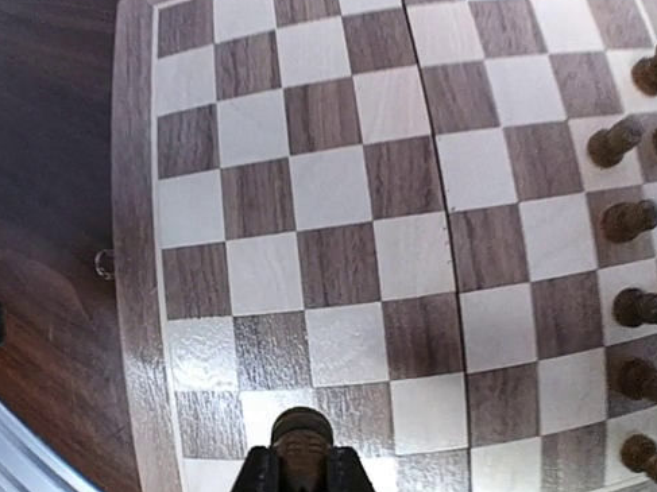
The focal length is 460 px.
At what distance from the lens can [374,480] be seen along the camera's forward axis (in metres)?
0.165

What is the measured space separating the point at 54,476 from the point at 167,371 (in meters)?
0.125

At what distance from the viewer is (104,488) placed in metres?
0.206

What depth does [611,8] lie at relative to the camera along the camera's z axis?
0.167 m

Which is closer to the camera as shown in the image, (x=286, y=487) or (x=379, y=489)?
(x=286, y=487)

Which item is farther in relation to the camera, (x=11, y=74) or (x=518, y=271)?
(x=11, y=74)

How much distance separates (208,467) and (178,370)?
1.74 inches

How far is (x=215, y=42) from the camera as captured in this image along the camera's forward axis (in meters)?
0.192

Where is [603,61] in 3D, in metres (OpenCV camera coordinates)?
(0.123, -0.079, 0.166)

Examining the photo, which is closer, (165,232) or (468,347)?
(468,347)

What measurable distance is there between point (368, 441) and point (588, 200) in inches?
5.04

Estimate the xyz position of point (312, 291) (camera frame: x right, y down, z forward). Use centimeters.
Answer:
(-0.6, 1.8, 17.6)

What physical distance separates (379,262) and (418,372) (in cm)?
4.5

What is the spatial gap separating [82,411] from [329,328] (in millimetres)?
149

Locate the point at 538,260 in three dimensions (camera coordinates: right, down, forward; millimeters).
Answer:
(81, 6, 164)

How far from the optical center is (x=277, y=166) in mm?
182

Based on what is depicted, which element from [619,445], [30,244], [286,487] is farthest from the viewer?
[30,244]

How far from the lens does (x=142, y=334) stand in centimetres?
18.5

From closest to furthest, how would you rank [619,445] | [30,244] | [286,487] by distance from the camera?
[286,487]
[619,445]
[30,244]

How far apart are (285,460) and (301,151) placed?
0.125m

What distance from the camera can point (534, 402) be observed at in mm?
159

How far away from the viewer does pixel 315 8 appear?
18.6cm

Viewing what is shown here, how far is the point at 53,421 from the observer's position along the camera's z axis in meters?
0.214
